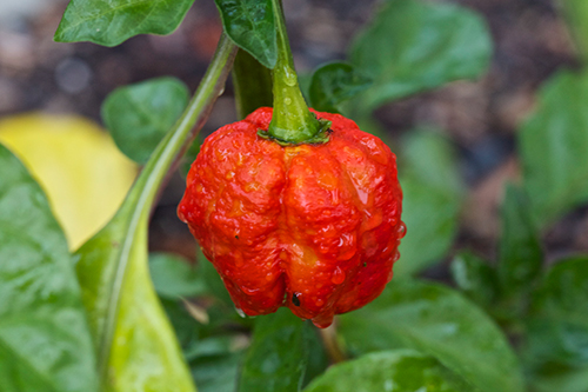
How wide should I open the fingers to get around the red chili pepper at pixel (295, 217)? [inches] About 1.5 in.
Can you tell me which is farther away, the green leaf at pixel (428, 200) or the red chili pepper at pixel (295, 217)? The green leaf is more distant.
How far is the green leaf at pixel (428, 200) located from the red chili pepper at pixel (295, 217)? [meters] 0.130 m
